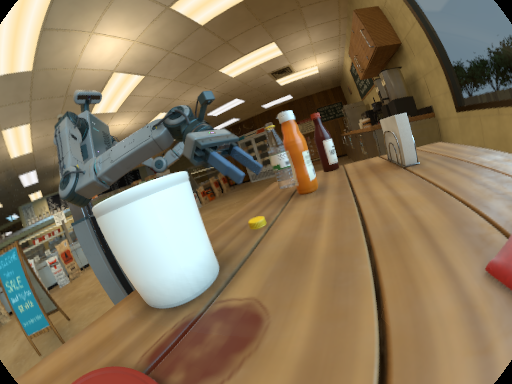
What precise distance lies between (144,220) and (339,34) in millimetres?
4091

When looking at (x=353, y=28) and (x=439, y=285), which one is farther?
(x=353, y=28)

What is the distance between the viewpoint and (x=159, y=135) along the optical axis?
34.9 cm

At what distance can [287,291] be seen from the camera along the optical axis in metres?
0.14

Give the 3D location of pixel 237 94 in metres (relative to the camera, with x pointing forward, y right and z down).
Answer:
(4.586, -0.510, -2.689)

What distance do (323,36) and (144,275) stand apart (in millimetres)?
3983

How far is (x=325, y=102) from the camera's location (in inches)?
251.41

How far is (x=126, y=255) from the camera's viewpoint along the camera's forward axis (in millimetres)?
139

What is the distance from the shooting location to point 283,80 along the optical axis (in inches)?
173.30

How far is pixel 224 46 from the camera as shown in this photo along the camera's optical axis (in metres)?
2.24

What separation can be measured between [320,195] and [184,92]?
4025 millimetres

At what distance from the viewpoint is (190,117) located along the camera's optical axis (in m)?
0.36

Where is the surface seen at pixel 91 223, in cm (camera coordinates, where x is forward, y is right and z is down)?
(67.4, -84.8, 16.2)

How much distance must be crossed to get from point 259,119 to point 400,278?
8.24 m

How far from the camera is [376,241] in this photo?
159 mm

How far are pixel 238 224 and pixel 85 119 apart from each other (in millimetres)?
874

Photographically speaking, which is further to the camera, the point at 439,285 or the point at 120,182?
the point at 120,182

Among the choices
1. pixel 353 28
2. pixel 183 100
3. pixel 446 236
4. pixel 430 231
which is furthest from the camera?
pixel 183 100

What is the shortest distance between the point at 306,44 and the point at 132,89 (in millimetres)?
3293

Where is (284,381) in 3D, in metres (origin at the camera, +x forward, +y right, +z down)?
(0.062, 0.016, 0.105)

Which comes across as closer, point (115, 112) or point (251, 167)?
point (251, 167)

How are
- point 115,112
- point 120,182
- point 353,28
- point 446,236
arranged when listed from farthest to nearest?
point 120,182
point 115,112
point 353,28
point 446,236

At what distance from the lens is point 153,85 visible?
2.55m
